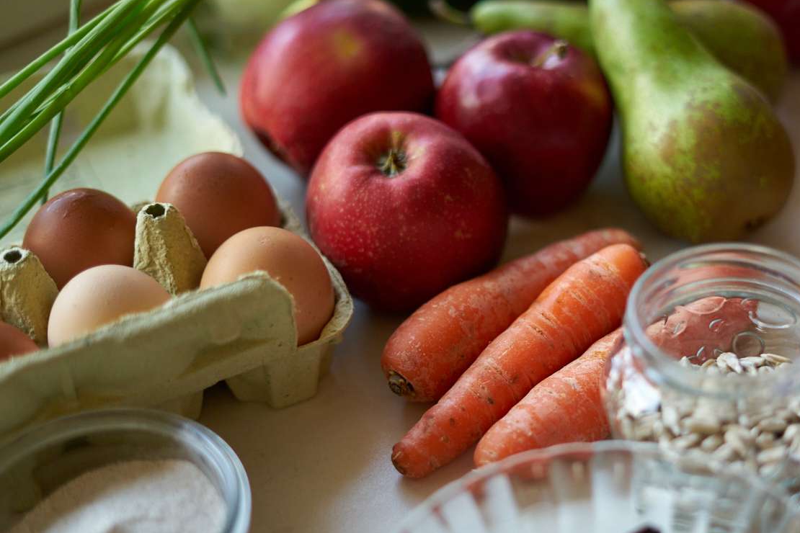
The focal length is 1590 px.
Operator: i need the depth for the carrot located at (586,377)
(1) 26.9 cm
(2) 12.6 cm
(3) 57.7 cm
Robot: 3
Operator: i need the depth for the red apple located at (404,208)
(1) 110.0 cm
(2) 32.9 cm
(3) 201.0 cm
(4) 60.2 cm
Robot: 4
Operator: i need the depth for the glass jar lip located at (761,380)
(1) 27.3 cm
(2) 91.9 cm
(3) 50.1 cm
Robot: 3
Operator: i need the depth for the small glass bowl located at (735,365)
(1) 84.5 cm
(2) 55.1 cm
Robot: 2
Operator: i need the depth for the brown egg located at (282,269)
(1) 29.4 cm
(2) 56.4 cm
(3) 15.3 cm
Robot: 2
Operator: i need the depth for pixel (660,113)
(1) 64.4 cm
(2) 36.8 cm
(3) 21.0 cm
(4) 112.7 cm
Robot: 1
